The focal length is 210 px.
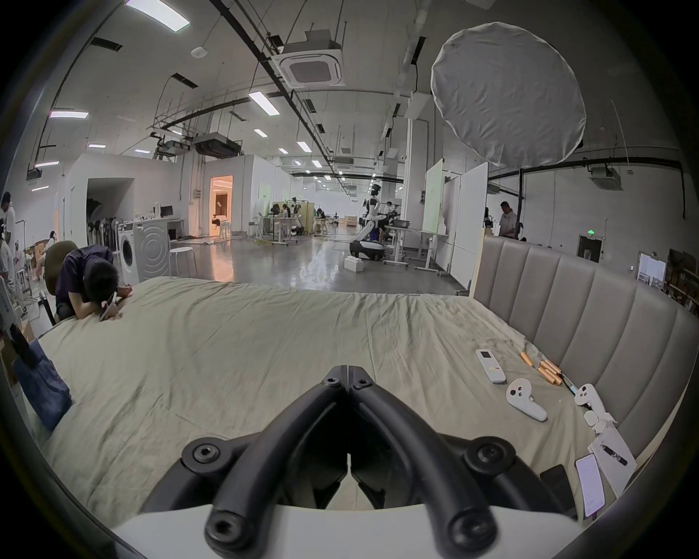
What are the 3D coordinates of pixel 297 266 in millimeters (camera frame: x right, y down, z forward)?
(-887, -217, 3408)

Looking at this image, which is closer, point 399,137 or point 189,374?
point 189,374

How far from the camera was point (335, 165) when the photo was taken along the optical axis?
6806 mm

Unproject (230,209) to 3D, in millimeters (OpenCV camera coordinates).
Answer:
(-4234, -2488, 6296)

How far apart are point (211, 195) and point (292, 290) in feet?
25.045

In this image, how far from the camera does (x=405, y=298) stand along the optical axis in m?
0.954

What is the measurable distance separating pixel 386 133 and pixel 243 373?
7.586 m

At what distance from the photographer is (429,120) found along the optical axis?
183.34 inches

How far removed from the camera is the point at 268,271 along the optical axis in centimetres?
311.9

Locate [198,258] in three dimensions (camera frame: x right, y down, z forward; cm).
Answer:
(-322.3, -46.2, 364.5)

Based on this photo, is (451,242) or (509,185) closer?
(451,242)

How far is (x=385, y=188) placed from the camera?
6.600m

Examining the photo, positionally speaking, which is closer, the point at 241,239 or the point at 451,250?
the point at 451,250

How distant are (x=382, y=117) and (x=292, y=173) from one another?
12.589 feet

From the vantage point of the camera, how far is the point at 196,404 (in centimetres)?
28.8

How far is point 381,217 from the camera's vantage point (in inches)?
154.68

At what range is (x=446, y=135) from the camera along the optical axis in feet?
16.563

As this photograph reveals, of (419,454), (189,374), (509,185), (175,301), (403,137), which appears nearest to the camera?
(419,454)

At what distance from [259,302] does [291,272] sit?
239.5cm

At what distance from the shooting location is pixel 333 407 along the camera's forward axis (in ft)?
0.250

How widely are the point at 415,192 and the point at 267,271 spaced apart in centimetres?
444.9

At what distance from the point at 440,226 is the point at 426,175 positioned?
1506mm

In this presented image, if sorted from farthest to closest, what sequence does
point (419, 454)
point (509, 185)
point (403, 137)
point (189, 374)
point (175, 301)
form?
point (509, 185)
point (403, 137)
point (175, 301)
point (189, 374)
point (419, 454)
